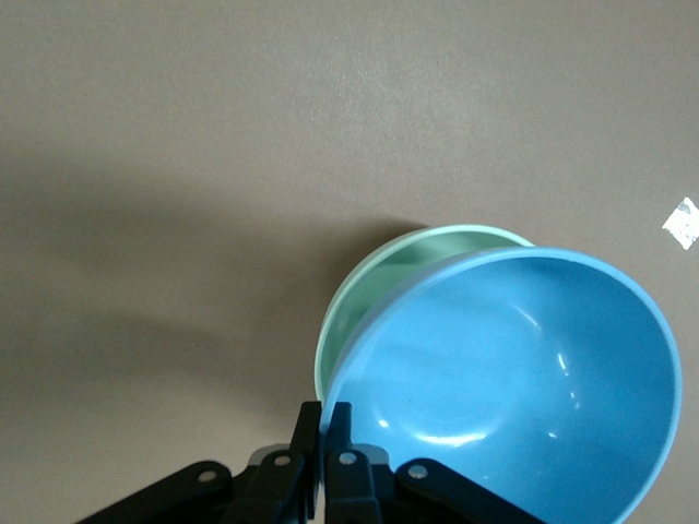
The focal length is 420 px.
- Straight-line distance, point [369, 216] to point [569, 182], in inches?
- About 4.8 inches apart.
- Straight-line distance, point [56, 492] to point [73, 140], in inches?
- About 7.7 inches apart.
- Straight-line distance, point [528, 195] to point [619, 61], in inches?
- About 3.5 inches apart.
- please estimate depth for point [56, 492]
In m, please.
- Approximately 0.238 metres.
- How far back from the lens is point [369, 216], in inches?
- 9.1 inches from the camera.
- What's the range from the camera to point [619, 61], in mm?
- Roughly 236 millimetres from the viewpoint.
